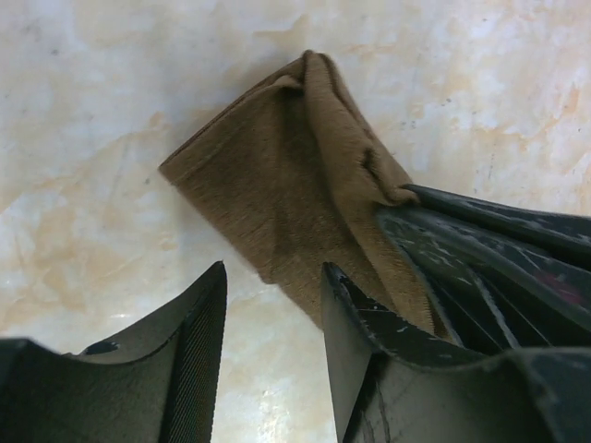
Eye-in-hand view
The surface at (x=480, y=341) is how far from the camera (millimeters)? Roughly 132 mm
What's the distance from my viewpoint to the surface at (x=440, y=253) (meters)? Roughly 0.128 m
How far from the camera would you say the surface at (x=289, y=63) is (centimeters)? Roughly 18.2 cm
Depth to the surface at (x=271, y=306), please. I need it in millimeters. Roughly 204 mm
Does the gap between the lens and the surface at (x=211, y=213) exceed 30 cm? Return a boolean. False
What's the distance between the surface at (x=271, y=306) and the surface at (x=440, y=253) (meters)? Roughly 0.101 m
